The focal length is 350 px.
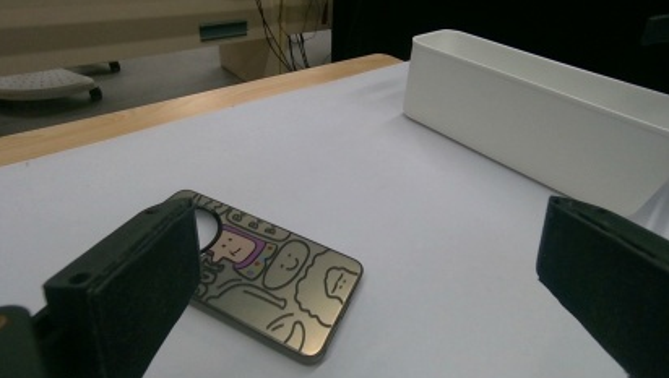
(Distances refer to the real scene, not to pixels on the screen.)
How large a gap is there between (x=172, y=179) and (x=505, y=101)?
32.7 centimetres

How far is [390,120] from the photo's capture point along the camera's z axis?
0.442 m

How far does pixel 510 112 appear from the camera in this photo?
0.351 m

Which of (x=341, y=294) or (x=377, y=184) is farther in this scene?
(x=377, y=184)

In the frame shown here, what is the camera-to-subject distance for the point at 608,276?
0.238 ft

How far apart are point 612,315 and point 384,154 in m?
0.315

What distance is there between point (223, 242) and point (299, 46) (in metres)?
1.757

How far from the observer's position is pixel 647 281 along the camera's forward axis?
65mm

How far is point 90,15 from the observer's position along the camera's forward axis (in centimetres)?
114.4

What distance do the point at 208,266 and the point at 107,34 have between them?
1.336 m

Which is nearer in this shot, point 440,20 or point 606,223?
point 606,223

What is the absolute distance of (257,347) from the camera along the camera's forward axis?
0.205 metres

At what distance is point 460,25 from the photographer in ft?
3.605

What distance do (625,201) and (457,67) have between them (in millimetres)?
200

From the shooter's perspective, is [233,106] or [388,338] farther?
[233,106]

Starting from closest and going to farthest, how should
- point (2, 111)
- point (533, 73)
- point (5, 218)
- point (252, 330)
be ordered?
point (252, 330) → point (5, 218) → point (533, 73) → point (2, 111)

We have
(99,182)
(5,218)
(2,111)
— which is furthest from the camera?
(2,111)

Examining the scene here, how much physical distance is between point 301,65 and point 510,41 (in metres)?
1.173

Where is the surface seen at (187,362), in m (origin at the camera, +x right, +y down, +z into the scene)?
(-0.082, 0.097, 0.194)

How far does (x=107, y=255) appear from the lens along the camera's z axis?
0.062 meters

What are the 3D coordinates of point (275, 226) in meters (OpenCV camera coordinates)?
(-0.045, 0.028, 0.266)

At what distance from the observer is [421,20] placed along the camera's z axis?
3.940 feet

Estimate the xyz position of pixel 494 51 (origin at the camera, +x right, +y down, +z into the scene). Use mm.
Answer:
(193, -166, 424)
